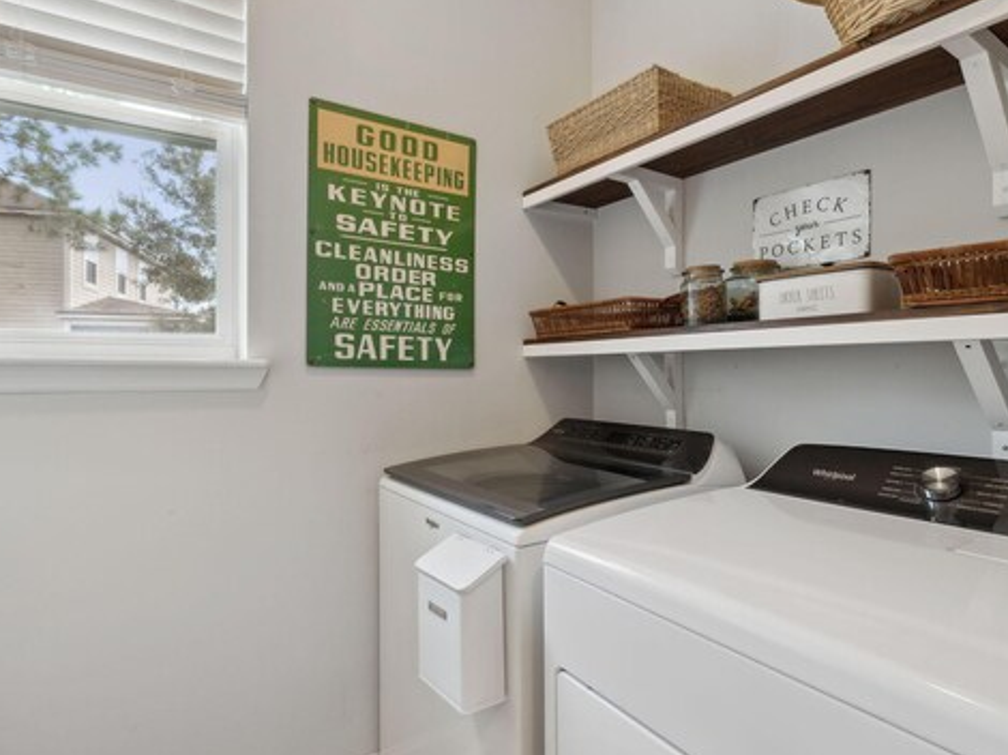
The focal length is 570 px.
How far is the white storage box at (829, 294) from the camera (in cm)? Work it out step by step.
Opposite edges: (757, 297), (898, 284)
True size: about 26.6 cm
Size in the image = sqrt((898 - 757)^2 + (297 - 284)^2) = 142 px
Depth = focal length * true size / size in the image = 570 * 26.6 / 142 = 106.8 cm
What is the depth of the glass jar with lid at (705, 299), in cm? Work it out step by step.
Opposite edges: (702, 264), (702, 325)
True size: about 14.5 cm
Size in the image = 325 - 264 = 61 px
Depth = focal length * true size / size in the image = 570 * 14.5 / 61 = 135.5 cm
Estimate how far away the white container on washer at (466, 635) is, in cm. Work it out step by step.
Opposite edges: (461, 536), (460, 714)
True size: about 32.3 cm
Size in the image = sqrt((461 - 460)^2 + (714 - 536)^2) = 178 px
Depth = focal length * true size / size in the image = 570 * 32.3 / 178 = 103.4 cm
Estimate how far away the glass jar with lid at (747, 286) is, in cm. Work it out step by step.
Opposite edges: (759, 258), (730, 321)
True size: about 15.7 cm
Size in the image = sqrt((759 - 730)^2 + (321 - 258)^2) = 69 px
Depth = focal length * true size / size in the image = 570 * 15.7 / 69 = 129.7 cm
